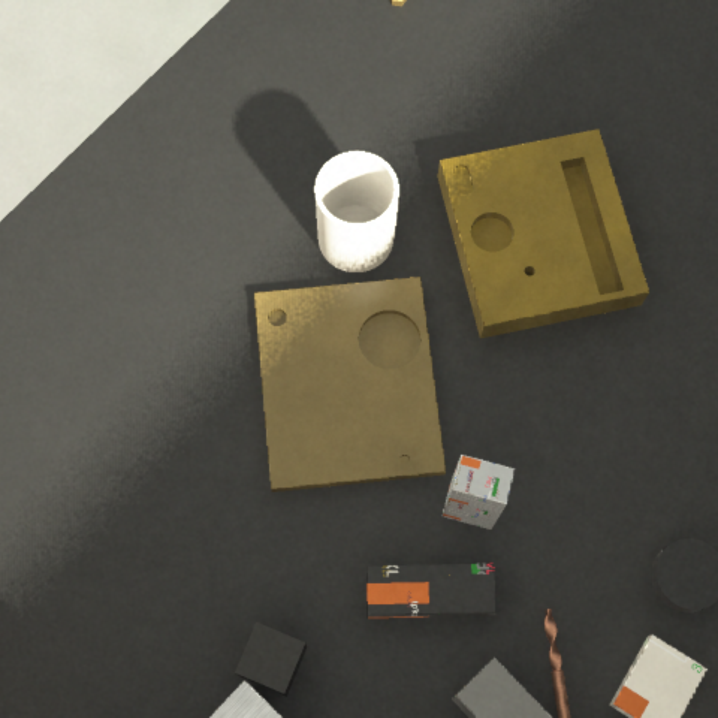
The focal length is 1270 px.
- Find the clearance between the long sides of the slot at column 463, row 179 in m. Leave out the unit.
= 0.011
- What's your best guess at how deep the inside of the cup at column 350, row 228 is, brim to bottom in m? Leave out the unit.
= 0.078
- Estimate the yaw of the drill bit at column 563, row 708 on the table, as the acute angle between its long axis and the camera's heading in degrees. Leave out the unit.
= 8
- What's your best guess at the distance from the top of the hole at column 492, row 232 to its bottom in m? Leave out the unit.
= 0.009
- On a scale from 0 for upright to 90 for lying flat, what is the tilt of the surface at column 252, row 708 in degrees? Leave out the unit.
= 90
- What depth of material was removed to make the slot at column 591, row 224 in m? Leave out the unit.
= 0.014
